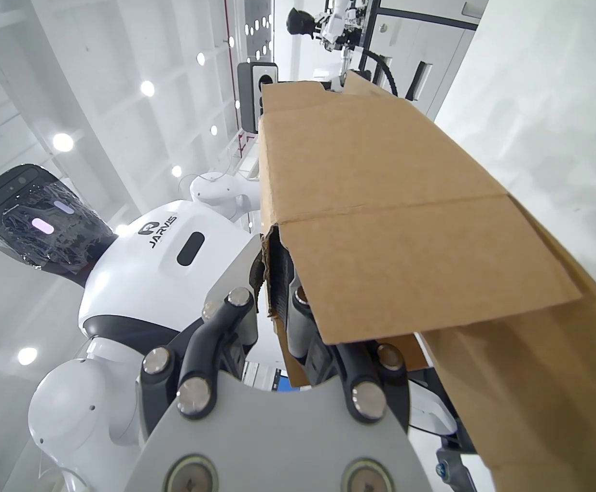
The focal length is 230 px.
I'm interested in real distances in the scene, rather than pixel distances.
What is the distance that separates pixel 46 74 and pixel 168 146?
1.913 metres

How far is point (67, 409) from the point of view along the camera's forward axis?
0.248 meters

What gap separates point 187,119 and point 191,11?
1955 mm

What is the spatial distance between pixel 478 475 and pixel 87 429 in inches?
35.53

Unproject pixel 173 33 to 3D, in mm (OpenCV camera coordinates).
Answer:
(-2175, -3729, 3662)

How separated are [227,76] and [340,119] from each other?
6.471m

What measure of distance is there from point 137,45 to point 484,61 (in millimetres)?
4719

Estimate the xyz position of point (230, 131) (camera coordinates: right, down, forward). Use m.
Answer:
(-1.693, -2.799, 5.547)

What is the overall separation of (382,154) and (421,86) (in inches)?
34.81

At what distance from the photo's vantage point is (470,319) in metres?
0.067

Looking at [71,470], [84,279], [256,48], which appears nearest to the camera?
[71,470]

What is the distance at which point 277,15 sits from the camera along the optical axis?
4.559 metres

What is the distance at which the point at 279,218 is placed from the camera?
0.079 meters

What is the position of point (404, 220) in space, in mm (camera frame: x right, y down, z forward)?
(37, -8, 82)

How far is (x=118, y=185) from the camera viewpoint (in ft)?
10.579

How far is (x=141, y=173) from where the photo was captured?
3.653 m

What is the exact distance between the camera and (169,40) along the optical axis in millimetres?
3617

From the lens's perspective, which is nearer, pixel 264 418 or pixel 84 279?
pixel 264 418

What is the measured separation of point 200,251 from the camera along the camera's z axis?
0.375 metres

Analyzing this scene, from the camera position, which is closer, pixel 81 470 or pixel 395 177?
pixel 395 177

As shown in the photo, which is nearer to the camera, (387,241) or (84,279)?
(387,241)

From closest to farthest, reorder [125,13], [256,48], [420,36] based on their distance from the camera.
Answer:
[420,36]
[125,13]
[256,48]

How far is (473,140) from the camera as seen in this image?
42.5cm
